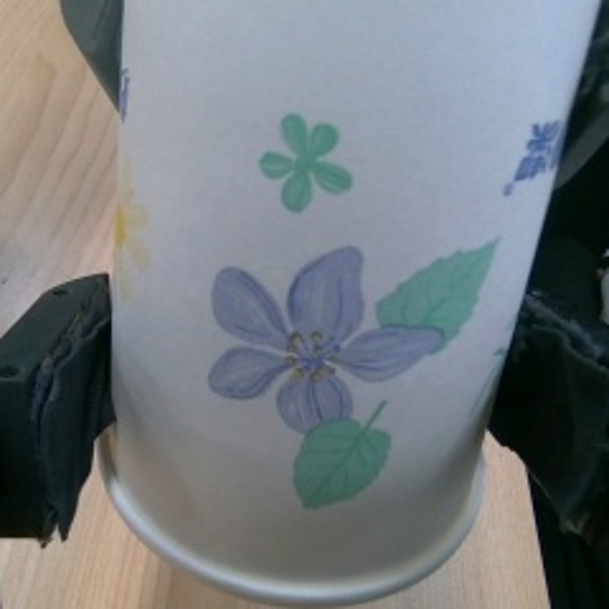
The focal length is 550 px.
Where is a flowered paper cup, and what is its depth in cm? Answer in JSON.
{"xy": [343, 125], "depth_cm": 5.7}
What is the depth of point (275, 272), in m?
0.065
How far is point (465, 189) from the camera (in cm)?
6.0
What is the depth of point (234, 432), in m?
0.075
